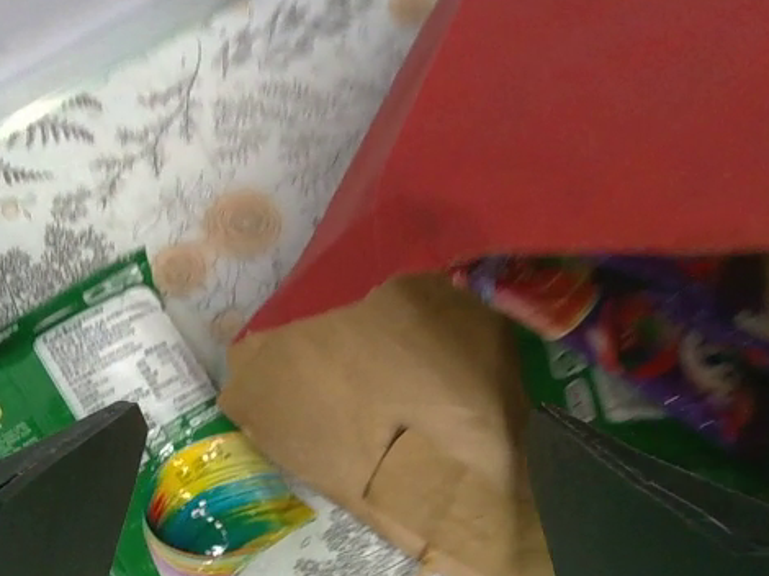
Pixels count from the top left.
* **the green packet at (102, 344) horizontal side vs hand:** Left
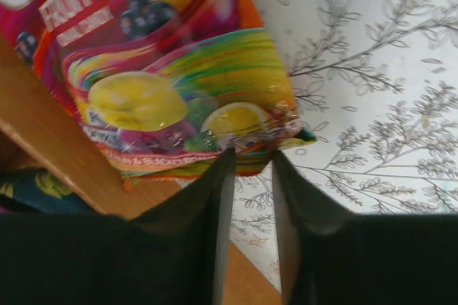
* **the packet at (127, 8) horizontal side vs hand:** Left
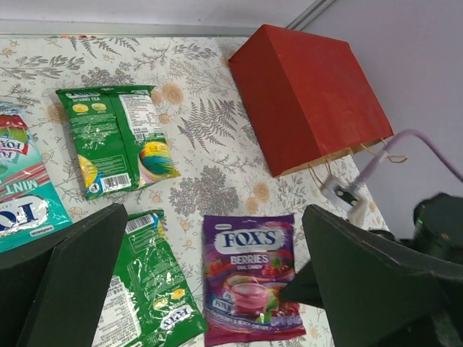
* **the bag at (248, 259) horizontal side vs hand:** Right
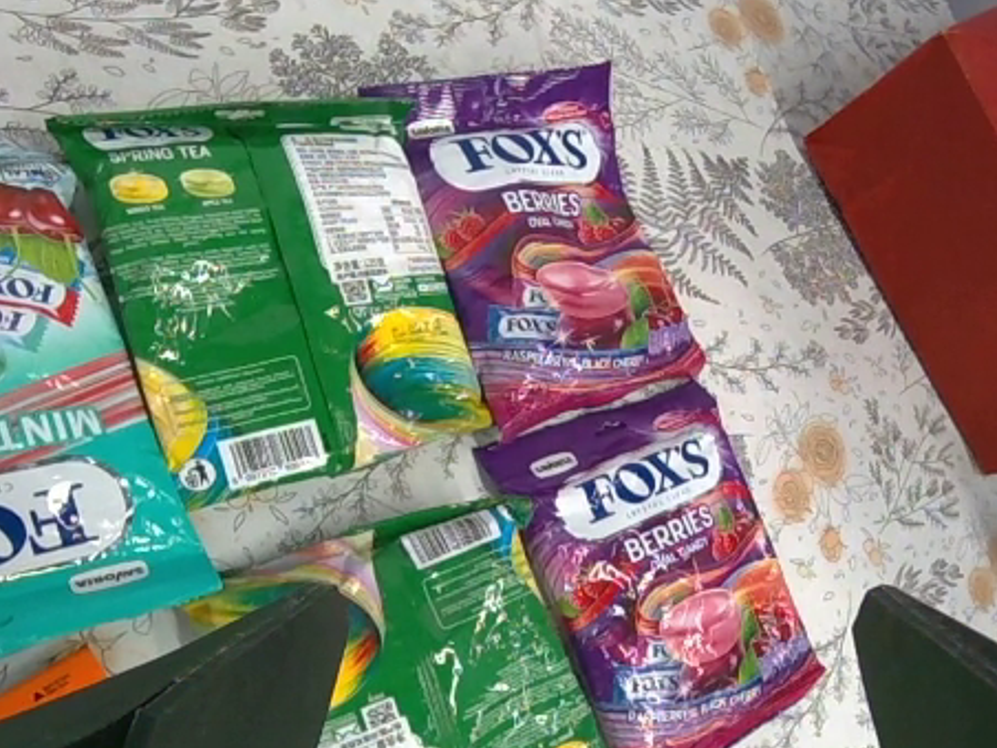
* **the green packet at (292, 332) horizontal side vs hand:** Left
